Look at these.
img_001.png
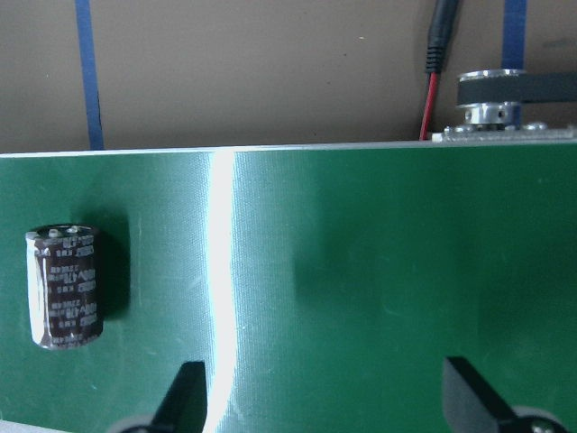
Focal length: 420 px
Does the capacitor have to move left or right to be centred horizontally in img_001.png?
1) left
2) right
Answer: 2
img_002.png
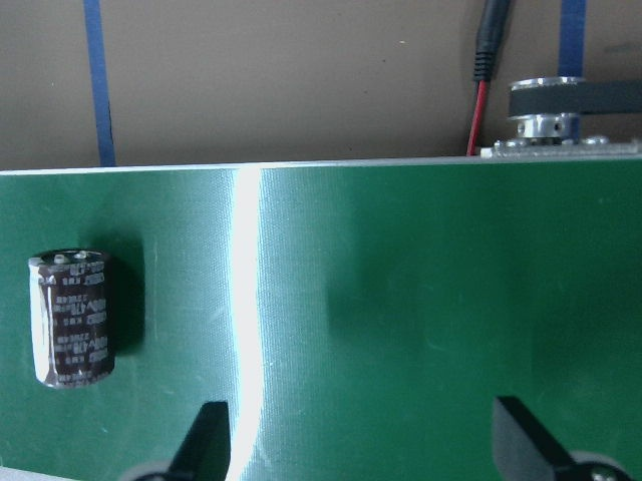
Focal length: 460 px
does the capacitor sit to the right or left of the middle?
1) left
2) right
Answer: 1
